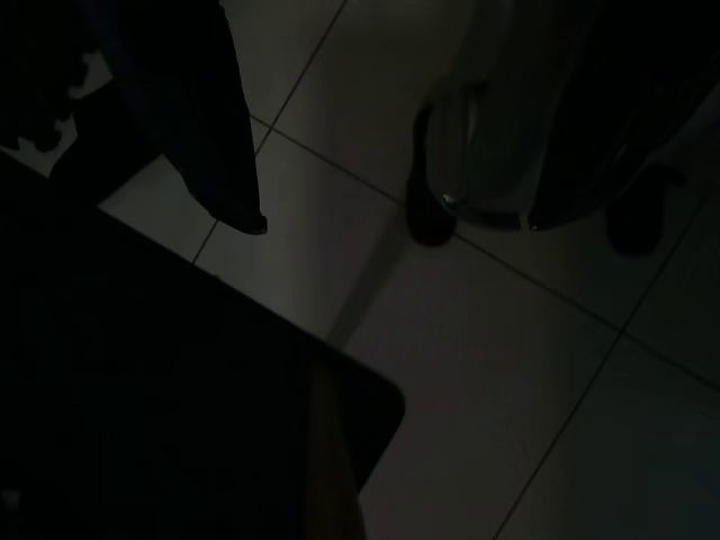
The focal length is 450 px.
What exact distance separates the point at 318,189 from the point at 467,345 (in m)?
0.310

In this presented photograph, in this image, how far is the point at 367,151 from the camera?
623 millimetres

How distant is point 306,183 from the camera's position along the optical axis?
0.638 m

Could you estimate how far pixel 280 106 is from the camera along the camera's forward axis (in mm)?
633

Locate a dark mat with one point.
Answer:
(169,394)

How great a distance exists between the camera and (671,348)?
1.998 feet

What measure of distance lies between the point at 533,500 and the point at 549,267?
0.342 metres

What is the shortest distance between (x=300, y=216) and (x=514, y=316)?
0.337 m

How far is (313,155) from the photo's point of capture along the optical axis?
0.635 meters

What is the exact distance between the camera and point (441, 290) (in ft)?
2.081

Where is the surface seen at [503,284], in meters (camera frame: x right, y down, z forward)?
(0.201, 0.007, 0.625)

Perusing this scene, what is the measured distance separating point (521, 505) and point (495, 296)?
0.312 m

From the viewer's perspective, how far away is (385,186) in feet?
2.051

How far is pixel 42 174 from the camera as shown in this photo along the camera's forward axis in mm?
684

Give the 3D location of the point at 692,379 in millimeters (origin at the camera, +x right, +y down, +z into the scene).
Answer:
(460, 139, 609)
